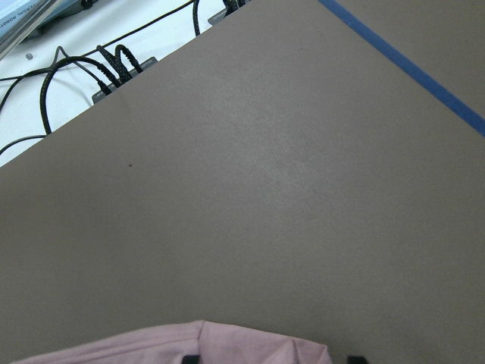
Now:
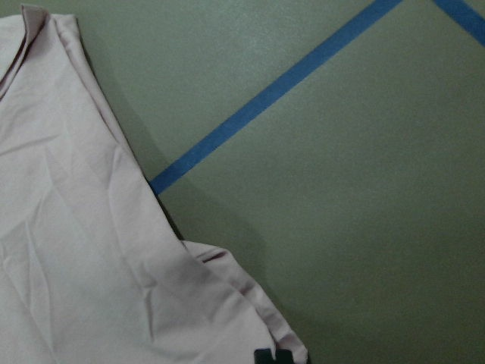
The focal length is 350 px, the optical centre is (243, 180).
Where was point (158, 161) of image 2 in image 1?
out of view
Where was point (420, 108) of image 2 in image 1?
out of view
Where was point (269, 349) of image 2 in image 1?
out of view
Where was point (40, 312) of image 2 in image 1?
out of view
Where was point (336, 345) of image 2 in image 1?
out of view
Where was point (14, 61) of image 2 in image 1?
out of view
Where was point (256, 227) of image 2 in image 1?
out of view
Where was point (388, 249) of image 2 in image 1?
out of view
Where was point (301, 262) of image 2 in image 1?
out of view
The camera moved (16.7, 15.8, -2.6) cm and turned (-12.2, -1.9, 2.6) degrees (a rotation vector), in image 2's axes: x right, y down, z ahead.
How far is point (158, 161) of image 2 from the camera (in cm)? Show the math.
Match in image 1: out of view, so can't triangulate
Depth by eye ≈ 20.7 cm
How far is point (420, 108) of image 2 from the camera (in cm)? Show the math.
Match in image 1: out of view, so can't triangulate
Depth by eye ≈ 17.3 cm
